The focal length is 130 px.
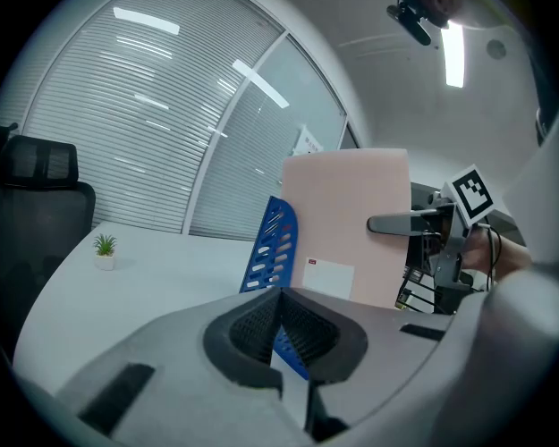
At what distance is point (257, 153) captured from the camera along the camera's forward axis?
2.562ft

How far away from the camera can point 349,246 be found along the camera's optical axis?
0.206m

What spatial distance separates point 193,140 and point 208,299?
694 mm

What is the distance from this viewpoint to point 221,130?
1.927 feet

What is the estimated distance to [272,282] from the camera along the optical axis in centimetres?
26.7

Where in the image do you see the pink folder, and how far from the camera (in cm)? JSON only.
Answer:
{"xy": [351, 227], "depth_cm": 20.5}

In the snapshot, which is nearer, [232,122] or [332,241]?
[332,241]

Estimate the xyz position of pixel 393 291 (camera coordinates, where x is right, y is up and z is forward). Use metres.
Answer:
(0.174, -0.105, 0.156)

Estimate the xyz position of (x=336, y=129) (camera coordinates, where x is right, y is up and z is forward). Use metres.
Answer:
(0.626, 1.033, 1.225)

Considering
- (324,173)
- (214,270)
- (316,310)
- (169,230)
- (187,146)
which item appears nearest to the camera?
(316,310)

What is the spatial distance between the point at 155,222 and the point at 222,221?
0.370m

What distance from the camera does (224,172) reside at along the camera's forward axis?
2.288 ft

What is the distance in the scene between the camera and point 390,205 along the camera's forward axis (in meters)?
0.173

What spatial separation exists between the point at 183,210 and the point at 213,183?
8.40 inches

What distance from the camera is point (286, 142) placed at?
2.927ft

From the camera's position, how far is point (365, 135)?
1741mm

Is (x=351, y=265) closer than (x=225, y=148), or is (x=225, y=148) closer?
(x=351, y=265)

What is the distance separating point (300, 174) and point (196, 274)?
0.443m
